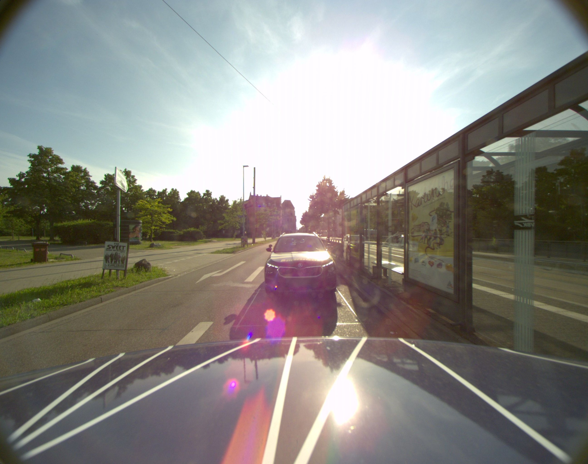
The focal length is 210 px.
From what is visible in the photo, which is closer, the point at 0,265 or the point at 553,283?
the point at 553,283

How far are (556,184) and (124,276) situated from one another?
3077 centimetres

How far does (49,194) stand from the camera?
28.5 metres

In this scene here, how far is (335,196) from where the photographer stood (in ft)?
53.5

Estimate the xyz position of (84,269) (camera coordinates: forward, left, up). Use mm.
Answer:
(8803, 8978, -1476)

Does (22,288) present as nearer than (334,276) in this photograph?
No

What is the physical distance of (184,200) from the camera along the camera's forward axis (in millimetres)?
53103

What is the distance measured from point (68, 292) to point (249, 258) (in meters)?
8.74

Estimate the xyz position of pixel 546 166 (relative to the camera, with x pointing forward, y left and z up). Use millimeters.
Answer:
(2489, -3027, 813)

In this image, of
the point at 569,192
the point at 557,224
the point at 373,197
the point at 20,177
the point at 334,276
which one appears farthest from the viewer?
the point at 20,177

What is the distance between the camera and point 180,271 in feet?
29.9

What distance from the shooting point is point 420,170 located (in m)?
3.47

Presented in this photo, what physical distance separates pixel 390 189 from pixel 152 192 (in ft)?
169

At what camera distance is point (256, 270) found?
9185 mm

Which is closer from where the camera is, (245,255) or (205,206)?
(245,255)

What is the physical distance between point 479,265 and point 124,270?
15.9 m

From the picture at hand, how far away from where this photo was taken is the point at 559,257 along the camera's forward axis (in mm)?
10947

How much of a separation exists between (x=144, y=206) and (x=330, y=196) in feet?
90.1

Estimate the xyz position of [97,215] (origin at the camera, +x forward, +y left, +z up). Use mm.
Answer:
(36324, 34757, 3373)

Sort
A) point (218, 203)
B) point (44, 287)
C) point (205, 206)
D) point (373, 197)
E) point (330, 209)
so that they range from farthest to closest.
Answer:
1. point (218, 203)
2. point (205, 206)
3. point (330, 209)
4. point (44, 287)
5. point (373, 197)

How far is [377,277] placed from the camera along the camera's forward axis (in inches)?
209

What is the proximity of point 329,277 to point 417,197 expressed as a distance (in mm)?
2422

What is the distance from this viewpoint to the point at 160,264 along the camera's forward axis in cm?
1057
